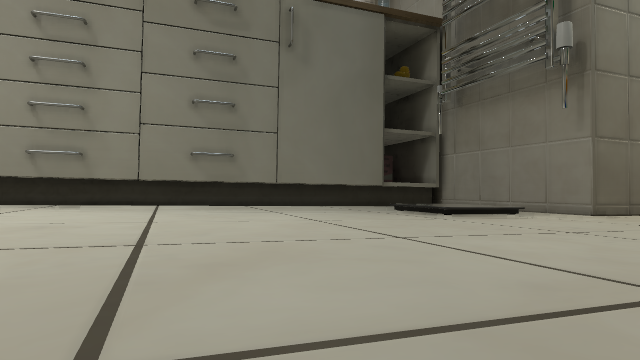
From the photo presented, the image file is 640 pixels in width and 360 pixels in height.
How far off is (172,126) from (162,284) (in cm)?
125.9

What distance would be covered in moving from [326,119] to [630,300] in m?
1.428

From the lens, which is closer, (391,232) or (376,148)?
(391,232)

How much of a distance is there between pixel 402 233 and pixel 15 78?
4.289 feet

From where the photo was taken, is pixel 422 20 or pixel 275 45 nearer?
pixel 275 45

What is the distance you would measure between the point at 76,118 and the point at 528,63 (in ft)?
4.811

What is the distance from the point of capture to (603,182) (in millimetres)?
1210

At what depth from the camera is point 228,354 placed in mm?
141

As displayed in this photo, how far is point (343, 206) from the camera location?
5.504 feet

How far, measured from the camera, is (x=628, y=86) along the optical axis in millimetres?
1263

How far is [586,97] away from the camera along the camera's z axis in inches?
47.84

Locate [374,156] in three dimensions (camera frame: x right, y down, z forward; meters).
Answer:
(0.228, -0.098, 1.683)

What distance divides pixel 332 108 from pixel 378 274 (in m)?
1.384

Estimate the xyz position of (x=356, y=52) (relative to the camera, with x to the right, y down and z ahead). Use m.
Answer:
(0.151, -0.527, 1.664)

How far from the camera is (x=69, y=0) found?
1.298 metres

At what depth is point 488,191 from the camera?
5.162ft

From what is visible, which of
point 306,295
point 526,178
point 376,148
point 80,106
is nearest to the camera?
point 306,295

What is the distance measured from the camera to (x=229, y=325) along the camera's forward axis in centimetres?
17.0

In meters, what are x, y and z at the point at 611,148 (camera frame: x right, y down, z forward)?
(0.887, -0.096, 1.225)

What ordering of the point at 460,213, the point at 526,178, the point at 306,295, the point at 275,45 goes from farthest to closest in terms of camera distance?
the point at 275,45 > the point at 526,178 > the point at 460,213 > the point at 306,295

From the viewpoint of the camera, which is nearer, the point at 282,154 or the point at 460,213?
the point at 460,213

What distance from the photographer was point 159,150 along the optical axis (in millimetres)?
1384

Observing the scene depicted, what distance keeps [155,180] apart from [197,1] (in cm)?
65.5
